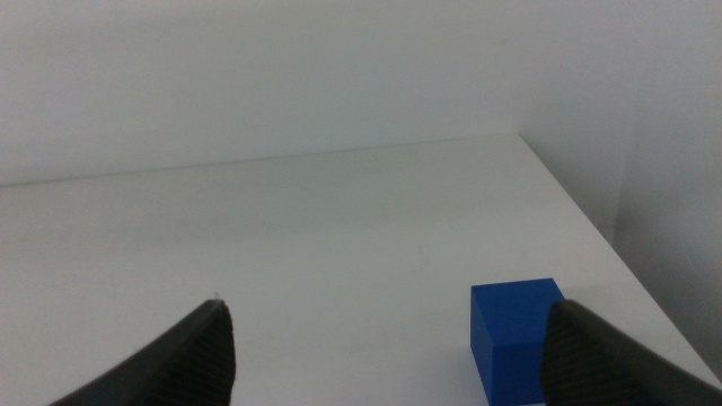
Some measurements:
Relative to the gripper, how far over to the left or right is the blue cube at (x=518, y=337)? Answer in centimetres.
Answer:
7.6 centimetres right
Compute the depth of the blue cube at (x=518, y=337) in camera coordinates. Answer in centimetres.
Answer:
Roughly 26.5 centimetres
